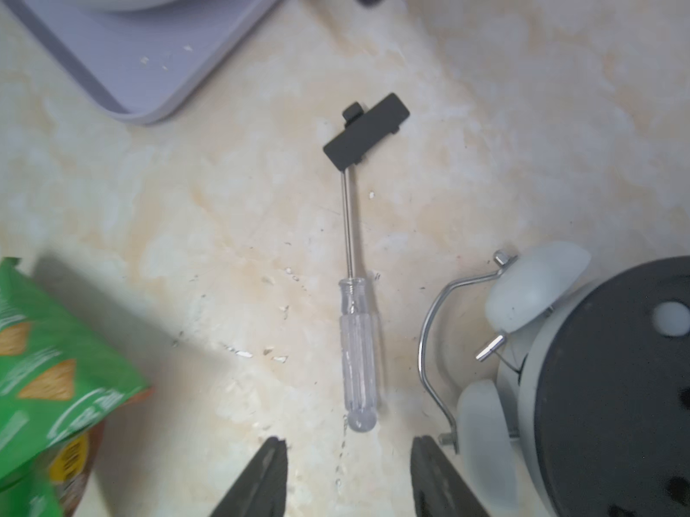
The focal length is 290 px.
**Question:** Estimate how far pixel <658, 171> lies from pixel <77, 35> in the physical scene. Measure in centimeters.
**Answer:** Somewhere around 35.1 cm.

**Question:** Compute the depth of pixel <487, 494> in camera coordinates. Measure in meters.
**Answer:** Estimated at 0.100 m.

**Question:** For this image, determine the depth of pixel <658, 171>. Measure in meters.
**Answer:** Roughly 0.156 m.

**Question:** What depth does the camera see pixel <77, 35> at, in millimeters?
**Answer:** Looks like 192 mm.

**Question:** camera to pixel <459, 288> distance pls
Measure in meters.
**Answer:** Roughly 0.158 m.

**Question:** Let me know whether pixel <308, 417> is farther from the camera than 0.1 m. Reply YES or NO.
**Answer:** YES

